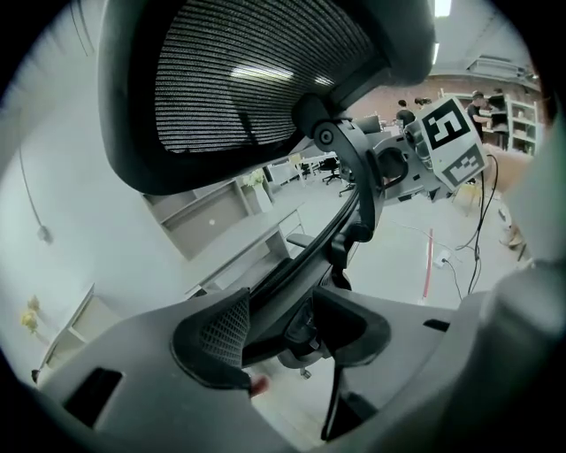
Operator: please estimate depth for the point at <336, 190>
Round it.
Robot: 108 in
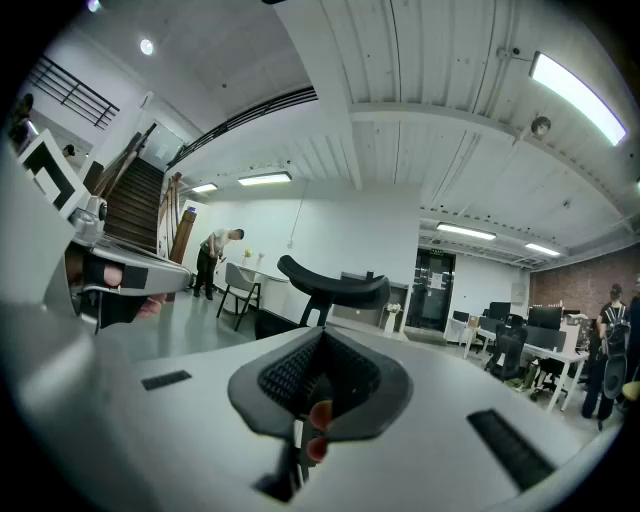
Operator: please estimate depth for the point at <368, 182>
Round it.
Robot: 92 in
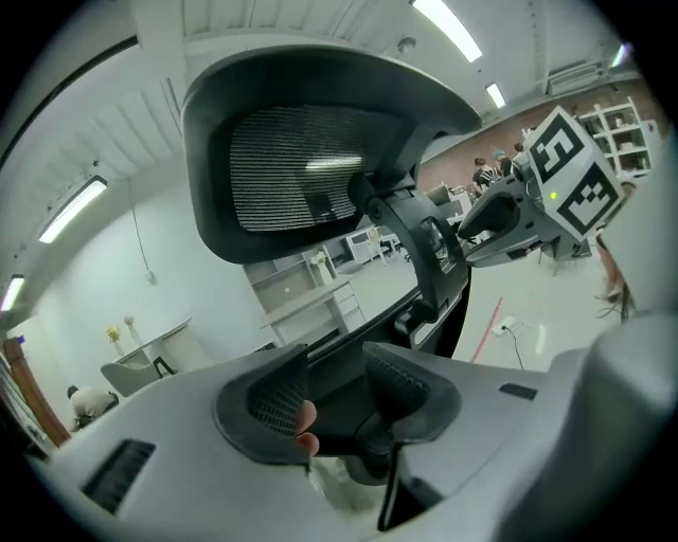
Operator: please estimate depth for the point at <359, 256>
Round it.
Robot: 212 in
